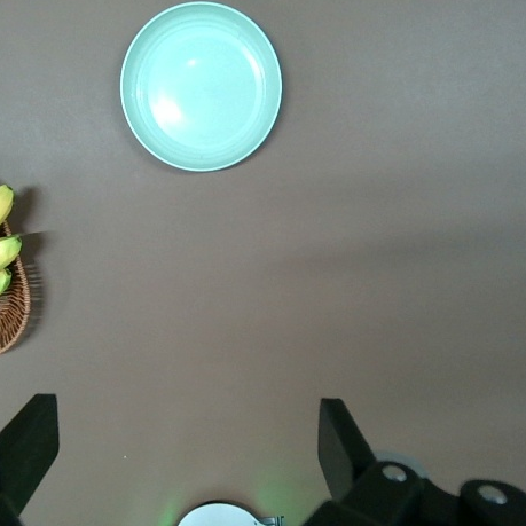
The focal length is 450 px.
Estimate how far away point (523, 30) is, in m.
0.547
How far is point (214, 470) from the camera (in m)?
0.694
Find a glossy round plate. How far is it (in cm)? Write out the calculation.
Location: (202, 73)
Edges: (201, 2), (201, 170)
Size in the image = 170 - 2 = 168 px
Real size ~ 19.8 cm
Depth = focal length * real size / size in the image = 450 * 19.8 / 168 = 53.0 cm
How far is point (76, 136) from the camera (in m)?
0.583
